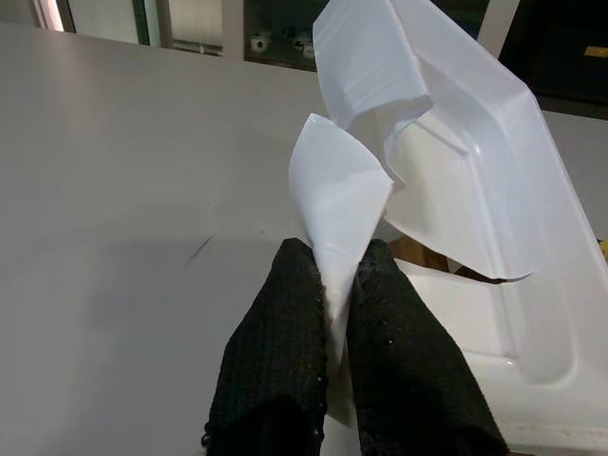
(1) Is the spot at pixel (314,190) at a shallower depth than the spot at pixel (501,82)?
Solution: Yes
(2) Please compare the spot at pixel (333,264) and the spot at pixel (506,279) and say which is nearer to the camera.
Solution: The spot at pixel (333,264)
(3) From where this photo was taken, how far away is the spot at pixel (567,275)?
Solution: 6.1in
